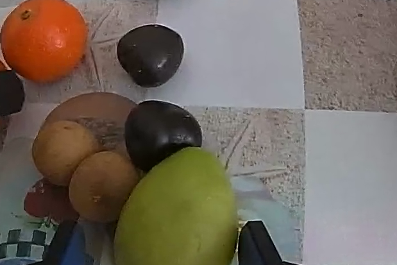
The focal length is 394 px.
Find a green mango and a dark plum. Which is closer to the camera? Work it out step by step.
Green mango: pixel (176, 228), depth: about 11.1 cm
Dark plum: pixel (161, 132), depth: about 13.7 cm
Comparison: 11.1 < 13.7
Answer: green mango
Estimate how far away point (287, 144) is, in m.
0.15
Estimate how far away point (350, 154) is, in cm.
14.0
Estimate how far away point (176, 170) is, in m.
0.12
